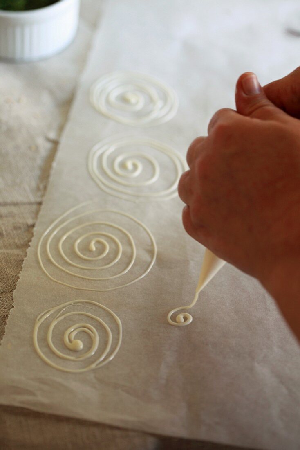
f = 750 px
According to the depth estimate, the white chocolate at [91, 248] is 538 mm from the camera.
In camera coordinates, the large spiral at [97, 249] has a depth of 542 mm.
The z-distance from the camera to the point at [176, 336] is 491 mm.
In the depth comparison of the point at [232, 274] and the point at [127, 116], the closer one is the point at [232, 274].
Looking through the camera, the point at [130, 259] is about 537 mm away.
